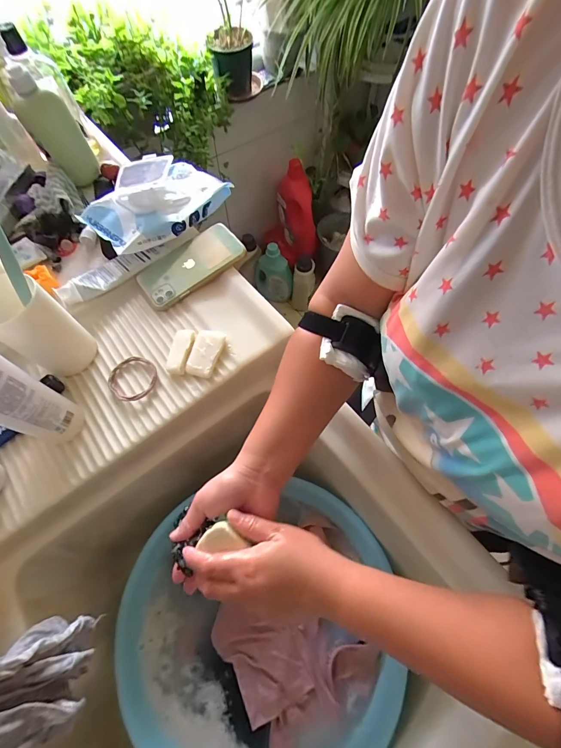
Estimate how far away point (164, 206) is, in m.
0.450
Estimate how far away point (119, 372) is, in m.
0.406
